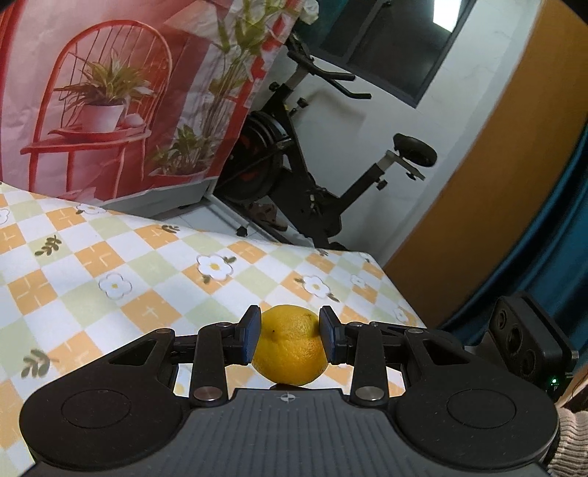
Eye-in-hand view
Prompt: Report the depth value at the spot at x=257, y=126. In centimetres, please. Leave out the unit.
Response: 124.4

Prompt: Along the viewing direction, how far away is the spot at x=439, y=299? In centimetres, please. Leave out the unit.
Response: 86.2

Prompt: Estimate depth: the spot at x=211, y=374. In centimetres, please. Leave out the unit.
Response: 7.0

